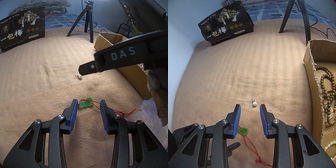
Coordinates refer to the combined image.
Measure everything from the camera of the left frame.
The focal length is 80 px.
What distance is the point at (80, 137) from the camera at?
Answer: 11.0 centimeters
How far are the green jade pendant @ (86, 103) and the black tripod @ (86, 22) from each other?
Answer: 38.9 centimeters
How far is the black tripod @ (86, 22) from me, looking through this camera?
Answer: 31.5 centimeters
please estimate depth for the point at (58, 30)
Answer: 34.3 centimeters
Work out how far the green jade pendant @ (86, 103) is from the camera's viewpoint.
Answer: 14.6 centimeters
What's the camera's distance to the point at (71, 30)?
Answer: 30.4 centimeters
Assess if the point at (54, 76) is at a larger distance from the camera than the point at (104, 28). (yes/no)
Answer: no
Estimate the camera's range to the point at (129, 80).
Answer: 20.1 centimeters
